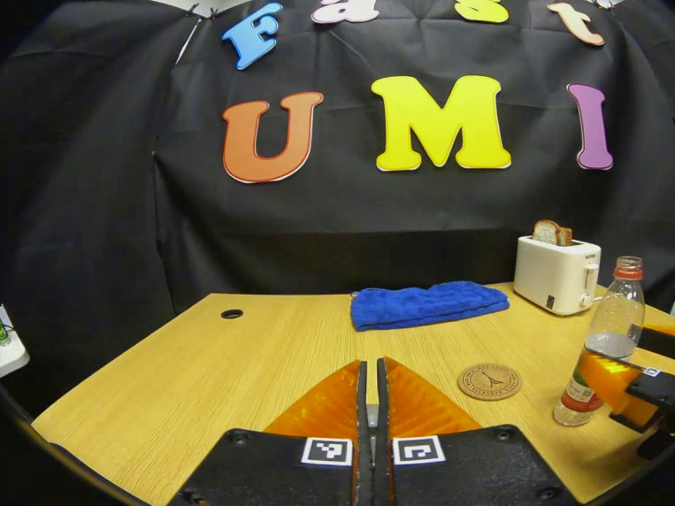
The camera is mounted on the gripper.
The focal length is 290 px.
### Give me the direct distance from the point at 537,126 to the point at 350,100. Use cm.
49.8 centimetres.

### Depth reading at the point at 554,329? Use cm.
39.8 centimetres.

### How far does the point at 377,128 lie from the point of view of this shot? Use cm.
64.2 centimetres.

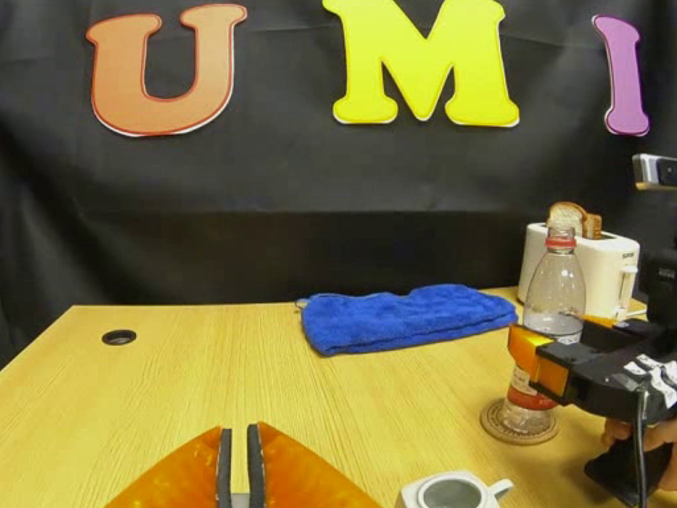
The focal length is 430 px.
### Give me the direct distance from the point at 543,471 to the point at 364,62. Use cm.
70.0 centimetres.

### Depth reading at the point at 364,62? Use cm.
66.1 centimetres.

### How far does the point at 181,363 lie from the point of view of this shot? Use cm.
50.1 centimetres.

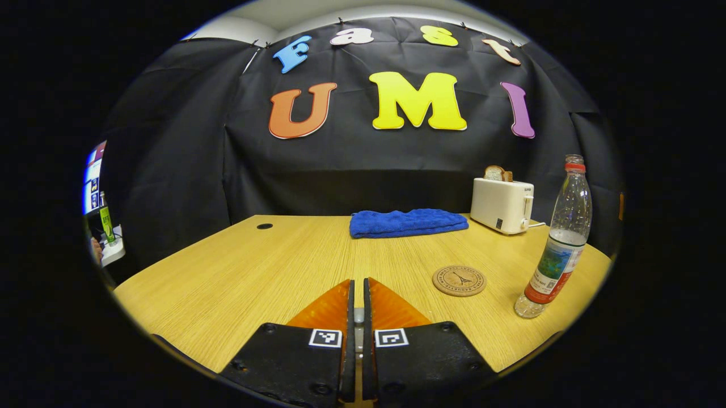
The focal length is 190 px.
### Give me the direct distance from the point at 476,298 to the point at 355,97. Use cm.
75.0 centimetres.

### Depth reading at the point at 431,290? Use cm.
22.8 centimetres.

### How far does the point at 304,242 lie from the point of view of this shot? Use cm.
42.6 centimetres.

